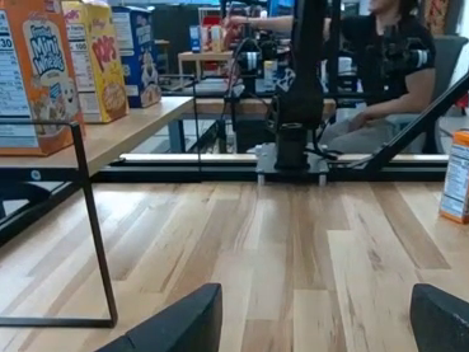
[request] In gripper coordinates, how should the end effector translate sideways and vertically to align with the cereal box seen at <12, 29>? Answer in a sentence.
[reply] To center the cereal box seen at <12, 29> on the tool axis, the gripper moves 21 centimetres left and 9 centimetres up.
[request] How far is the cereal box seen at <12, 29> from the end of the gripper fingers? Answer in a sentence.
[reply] The gap from the gripper tips to the cereal box seen at <12, 29> is around 32 centimetres.
